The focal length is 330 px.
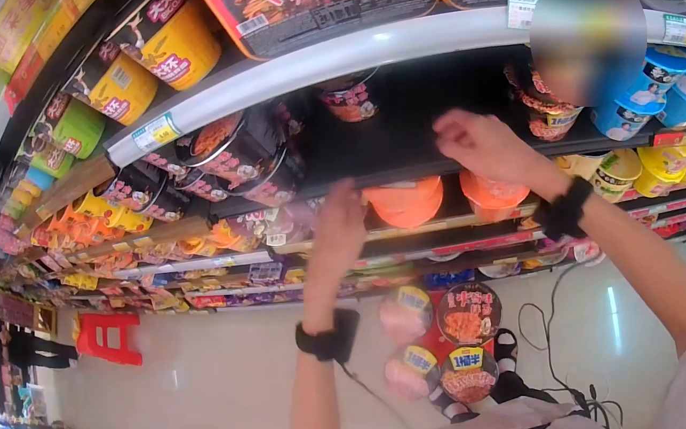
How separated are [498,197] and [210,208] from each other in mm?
581

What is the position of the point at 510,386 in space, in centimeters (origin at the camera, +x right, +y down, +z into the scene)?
(62.1, 67.4, 101.7)

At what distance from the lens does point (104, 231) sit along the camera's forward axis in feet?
2.399

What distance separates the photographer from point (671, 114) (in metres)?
0.337

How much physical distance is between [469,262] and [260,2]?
1076mm

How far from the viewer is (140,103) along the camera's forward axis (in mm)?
389

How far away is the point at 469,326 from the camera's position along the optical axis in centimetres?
64.7

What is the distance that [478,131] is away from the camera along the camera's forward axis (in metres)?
0.340

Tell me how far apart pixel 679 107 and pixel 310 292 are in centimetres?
65.9

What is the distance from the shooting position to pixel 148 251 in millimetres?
894

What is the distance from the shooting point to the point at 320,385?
13.49 inches

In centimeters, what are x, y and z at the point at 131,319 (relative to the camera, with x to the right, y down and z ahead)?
(-166.1, 75.6, 203.0)

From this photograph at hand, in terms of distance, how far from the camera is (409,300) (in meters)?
0.801

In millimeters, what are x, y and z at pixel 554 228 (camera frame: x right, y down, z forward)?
(213, 13, 283)

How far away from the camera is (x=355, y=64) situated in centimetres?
31.7
